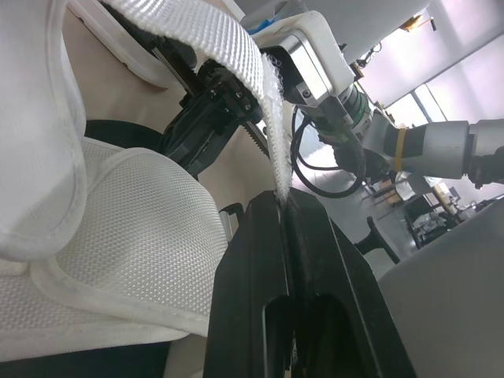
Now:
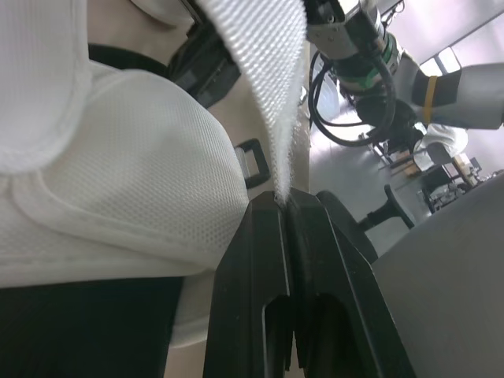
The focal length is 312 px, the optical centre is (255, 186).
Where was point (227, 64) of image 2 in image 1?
[215, 135]
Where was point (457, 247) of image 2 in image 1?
[426, 292]
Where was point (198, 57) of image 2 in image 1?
[189, 132]
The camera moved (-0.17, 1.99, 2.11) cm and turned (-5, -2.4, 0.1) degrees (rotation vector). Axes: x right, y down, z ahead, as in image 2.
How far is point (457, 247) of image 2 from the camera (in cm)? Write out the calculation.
Match in image 1: (426, 292)
Lens distortion: small
Without the rotation = (426, 292) rotated by (5, 2.4, -0.1) degrees = (439, 264)
Parallax in x = 439 - 457 = -18 px
Pixels from centre = 439 - 255 = 184 px
Depth = (focal length * move right - pixels from centre * move ahead) / parallax = (312 * (-0.17) - 184 * 2.11) / (-18) = (-53.04 - 388.24) / (-18) = -441.28 / (-18) = 24.5 cm
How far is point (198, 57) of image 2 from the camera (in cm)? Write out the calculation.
Match in image 1: (189, 132)
Lens distortion: small
Without the rotation = (189, 132) rotated by (5, 2.4, -0.1) degrees = (201, 104)
Parallax in y = 104 - 57 = 47 px
Pixels from centre = 104 - 186 = -82 px
Depth = (focal length * move down - pixels from centre * move ahead) / parallax = (312 * 1.99 - (-82) * 2.11) / 47 = (620.88 - (-173.02)) / 47 = 793.9 / 47 = 16.9 cm
